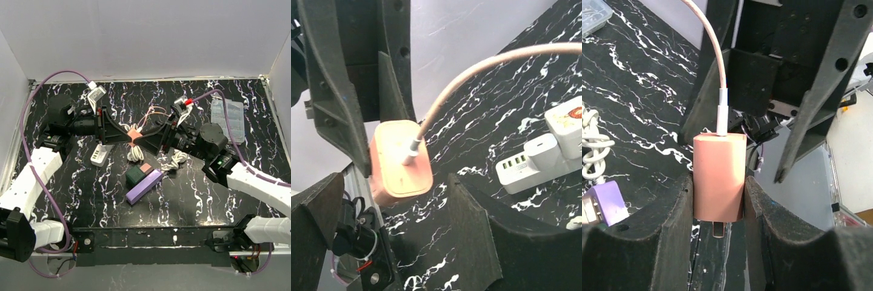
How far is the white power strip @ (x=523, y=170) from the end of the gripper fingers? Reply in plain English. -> Distance from the fingertips to the white power strip @ (x=523, y=170): 12.7 inches.
